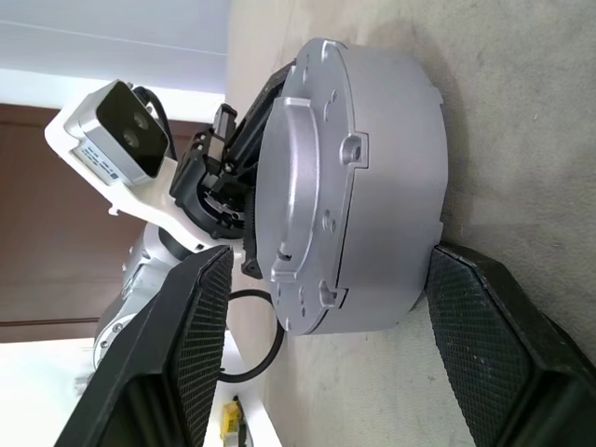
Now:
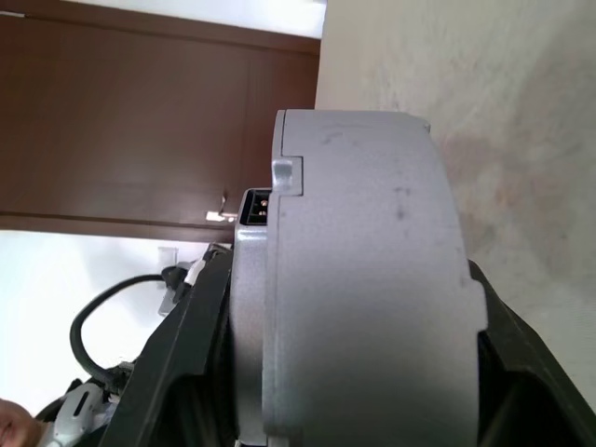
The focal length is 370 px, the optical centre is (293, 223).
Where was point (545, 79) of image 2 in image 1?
hidden
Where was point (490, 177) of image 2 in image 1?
hidden
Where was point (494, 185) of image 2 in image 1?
hidden
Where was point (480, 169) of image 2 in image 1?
hidden
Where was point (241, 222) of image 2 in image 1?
on the gripper
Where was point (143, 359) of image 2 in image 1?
on the gripper
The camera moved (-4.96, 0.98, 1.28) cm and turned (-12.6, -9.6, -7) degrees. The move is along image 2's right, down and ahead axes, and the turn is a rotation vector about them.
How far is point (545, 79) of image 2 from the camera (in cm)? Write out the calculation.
In image 1: hidden, so can't triangulate
Depth by eye: about 15.2 cm
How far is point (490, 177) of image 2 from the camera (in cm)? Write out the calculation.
In image 1: hidden, so can't triangulate
Depth by eye: about 18.3 cm
